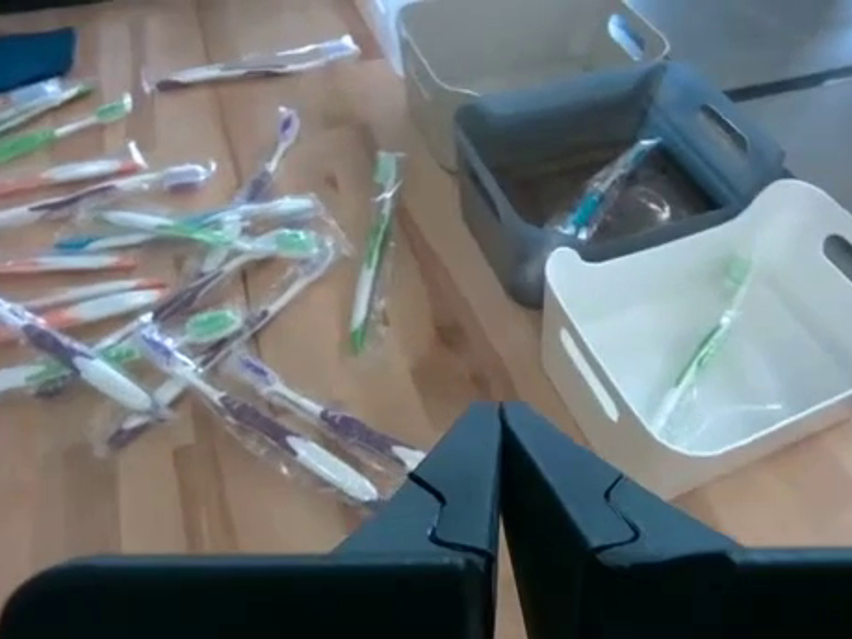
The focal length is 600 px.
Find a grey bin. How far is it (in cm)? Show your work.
Location: (539, 136)
Edge pixels: (466, 222), (730, 100)
Span in the image = √((730 - 466)² + (222 - 100)²) = 291 px
True span ≈ 20.7 cm
Depth = focal length · true span / span in the image = 600 · 20.7 / 291 = 42.7 cm
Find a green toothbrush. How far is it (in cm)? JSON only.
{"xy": [15, 147], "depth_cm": 49.8}
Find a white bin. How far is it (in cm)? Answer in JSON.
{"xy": [828, 344], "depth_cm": 38.8}
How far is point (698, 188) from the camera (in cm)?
46.8
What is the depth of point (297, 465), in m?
0.335
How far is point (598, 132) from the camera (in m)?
0.474
